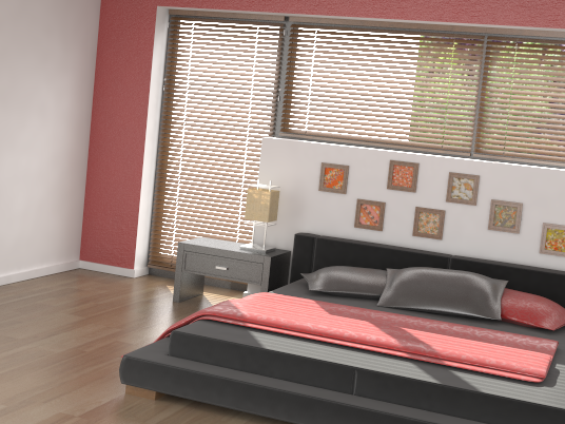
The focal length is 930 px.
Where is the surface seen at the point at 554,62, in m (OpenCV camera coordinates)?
(1.81, -0.99, 6.26)

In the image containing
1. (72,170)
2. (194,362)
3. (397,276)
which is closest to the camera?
(194,362)

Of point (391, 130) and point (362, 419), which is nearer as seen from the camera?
point (362, 419)

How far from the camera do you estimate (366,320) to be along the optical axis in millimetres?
5037

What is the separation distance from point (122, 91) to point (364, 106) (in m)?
1.90

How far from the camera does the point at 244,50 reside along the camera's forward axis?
7.03 m

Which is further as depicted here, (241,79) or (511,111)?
(241,79)

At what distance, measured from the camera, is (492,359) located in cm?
438

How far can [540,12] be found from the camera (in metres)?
6.09

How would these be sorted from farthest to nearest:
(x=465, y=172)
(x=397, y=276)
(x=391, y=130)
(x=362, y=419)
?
(x=391, y=130) → (x=465, y=172) → (x=397, y=276) → (x=362, y=419)

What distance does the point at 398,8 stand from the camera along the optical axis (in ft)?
21.0

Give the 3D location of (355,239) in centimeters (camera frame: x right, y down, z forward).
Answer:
(51, 19, 652)

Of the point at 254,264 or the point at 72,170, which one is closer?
the point at 254,264

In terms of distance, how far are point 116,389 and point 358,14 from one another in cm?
329

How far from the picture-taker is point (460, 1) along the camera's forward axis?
20.5 ft

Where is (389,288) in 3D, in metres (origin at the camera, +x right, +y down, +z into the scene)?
(0.64, 0.46, 5.68)

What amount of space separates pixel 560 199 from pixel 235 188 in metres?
2.40

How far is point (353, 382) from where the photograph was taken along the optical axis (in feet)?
13.7

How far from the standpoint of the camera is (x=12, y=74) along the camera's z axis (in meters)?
6.30

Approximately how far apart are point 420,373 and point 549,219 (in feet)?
7.50

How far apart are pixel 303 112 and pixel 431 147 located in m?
0.99

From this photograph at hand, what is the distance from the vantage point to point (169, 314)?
6.15 metres

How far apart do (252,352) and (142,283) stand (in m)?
2.90
